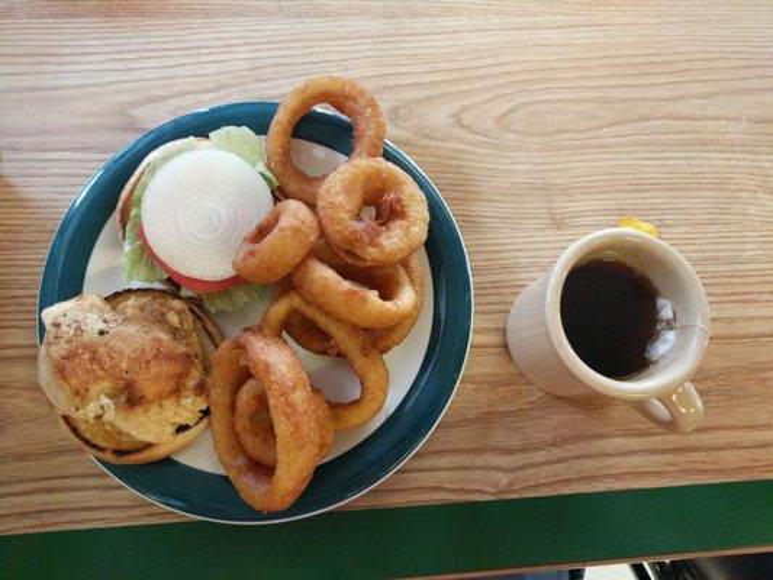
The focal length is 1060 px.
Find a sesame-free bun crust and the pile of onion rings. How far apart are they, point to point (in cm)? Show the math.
Sesame-free bun crust: pixel (109, 432), depth ≈ 61.5 cm
Pile of onion rings: pixel (318, 299), depth ≈ 60.5 cm
Gap in the image plane ≈ 14.4 cm
Depth gap = 61.5 - 60.5 = 1.0 cm
Straight-line distance = √(gap in the image plane² + depth gap²) = √(14.4² + 1.0²) = 14.4 cm
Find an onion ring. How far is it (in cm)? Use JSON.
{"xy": [282, 412], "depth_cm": 57.4}
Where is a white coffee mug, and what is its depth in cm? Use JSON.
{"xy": [580, 379], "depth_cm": 56.9}
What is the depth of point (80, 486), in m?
0.631
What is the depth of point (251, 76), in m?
0.708
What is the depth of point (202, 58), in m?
0.709
